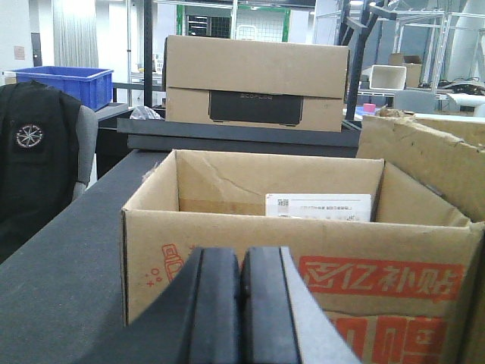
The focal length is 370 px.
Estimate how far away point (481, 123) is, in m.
0.422
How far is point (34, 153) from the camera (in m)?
1.109
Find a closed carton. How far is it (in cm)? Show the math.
Location: (258, 64)
Opposite edges: (163, 77), (344, 89)
Size in the image = sqrt((344 - 163)**2 + (89 - 77)**2) = 181 px
True size ~ 47.7 cm
Depth = focal length * true size / size in the image = 370 * 47.7 / 181 = 97.5 cm
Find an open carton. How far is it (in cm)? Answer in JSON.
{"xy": [228, 228], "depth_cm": 22.8}
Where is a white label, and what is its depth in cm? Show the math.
Location: (318, 207)
Opposite edges: (265, 205), (371, 208)
Size in the image = sqrt((371 - 265)**2 + (208 - 205)**2) = 106 px
True size ~ 10.6 cm
Depth = focal length * true size / size in the image = 370 * 10.6 / 106 = 37.0 cm
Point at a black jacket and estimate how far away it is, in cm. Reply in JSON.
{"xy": [34, 152], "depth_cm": 110.9}
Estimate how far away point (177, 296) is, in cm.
8.0
